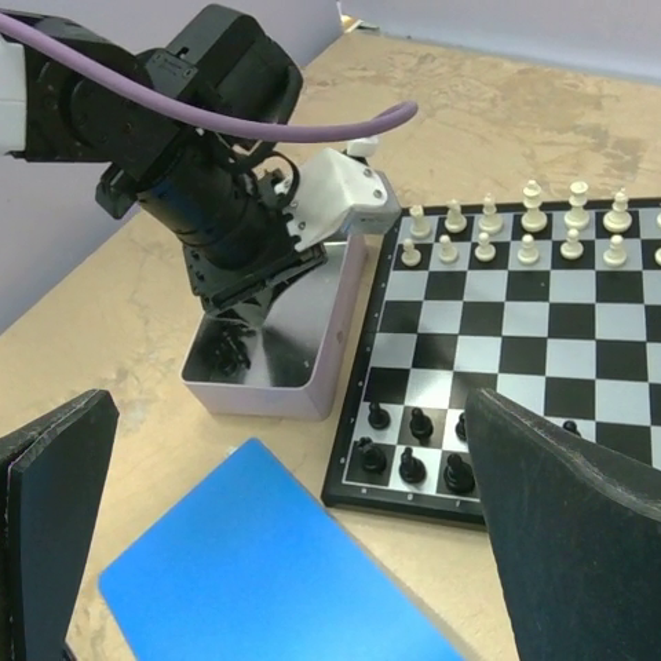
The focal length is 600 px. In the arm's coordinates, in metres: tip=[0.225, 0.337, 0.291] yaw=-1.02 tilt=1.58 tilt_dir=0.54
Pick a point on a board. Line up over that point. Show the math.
Board: at (634, 347)
Spot straight below the gripper: (437, 641)
Offset right in the picture ≈ 0.160 m
Offset up in the picture ≈ 0.169 m
Picture right, in the arm's axes = (cos(yaw), sin(yaw)) = (cos(-1.02), sin(-1.02)) = (0.523, -0.852)
Picture up, in the arm's axes = (-sin(yaw), cos(yaw)) = (0.852, 0.523)
Move = offset right * picture right + offset up * picture up = 0.160 * (0.523, -0.852) + 0.169 * (0.852, 0.523) = (0.228, -0.048) m
New position = tip + move = (0.225, 0.337) + (0.228, -0.048) = (0.453, 0.289) m
Length of the move = sqrt(0.228^2 + (-0.048)^2) = 0.233 m
Lined up before moving (within 0.02 m)? 0.233 >= 0.02, so no
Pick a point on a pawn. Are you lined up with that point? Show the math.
Pawn: at (484, 251)
Spot straight below the gripper: (437, 641)
Offset right in the picture ≈ 0.083 m
Offset up in the picture ≈ 0.281 m
Picture right, in the arm's axes = (cos(yaw), sin(yaw)) = (cos(-1.02), sin(-1.02)) = (0.523, -0.852)
Picture up, in the arm's axes = (-sin(yaw), cos(yaw)) = (0.852, 0.523)
Move = offset right * picture right + offset up * picture up = 0.083 * (0.523, -0.852) + 0.281 * (0.852, 0.523) = (0.283, 0.076) m
New position = tip + move = (0.225, 0.337) + (0.283, 0.076) = (0.508, 0.413) m
Length of the move = sqrt(0.283^2 + 0.076^2) = 0.293 m
Lined up (within 0.02 m)? 0.293 >= 0.02, so no
